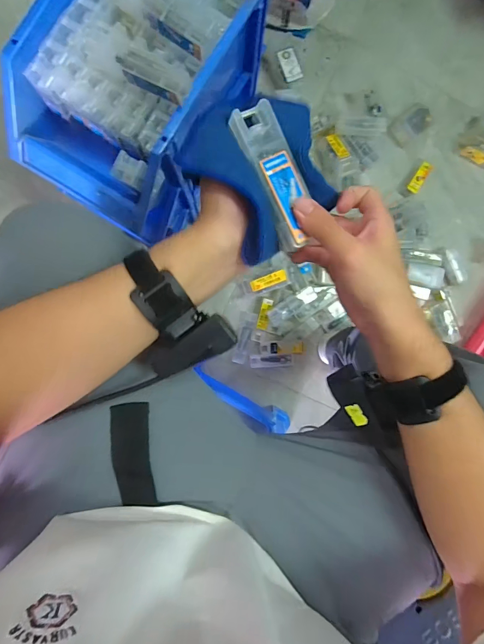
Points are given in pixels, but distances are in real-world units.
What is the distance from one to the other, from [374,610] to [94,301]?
39.1cm

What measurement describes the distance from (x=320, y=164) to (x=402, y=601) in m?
0.77

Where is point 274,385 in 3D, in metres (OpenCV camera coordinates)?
(0.079, 0.147, 0.835)

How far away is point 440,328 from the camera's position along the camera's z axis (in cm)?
80.1

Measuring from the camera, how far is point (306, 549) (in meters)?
0.35

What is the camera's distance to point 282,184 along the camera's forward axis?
0.895 ft

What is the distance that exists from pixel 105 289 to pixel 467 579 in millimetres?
364

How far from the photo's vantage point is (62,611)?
0.20 metres

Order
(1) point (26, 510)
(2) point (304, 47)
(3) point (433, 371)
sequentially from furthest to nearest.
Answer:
(2) point (304, 47) > (1) point (26, 510) > (3) point (433, 371)

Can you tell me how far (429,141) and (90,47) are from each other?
72.0 cm

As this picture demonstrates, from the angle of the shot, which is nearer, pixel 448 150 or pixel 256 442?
pixel 256 442

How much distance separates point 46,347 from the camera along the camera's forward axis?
0.876 feet

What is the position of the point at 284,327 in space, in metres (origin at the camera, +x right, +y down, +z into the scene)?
(0.098, 0.009, 0.797)

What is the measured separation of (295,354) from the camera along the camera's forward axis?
0.81m

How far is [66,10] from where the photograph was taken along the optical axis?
0.40m

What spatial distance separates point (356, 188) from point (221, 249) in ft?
0.43

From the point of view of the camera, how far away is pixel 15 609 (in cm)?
19.3

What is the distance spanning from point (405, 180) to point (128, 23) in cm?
63.9

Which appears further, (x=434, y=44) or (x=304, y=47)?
(x=434, y=44)

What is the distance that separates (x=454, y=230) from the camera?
79.6 cm

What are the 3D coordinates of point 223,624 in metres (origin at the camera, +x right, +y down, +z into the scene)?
(-0.011, 0.202, 0.245)

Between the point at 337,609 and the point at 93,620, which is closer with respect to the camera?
the point at 93,620

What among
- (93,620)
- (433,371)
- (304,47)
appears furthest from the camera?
(304,47)
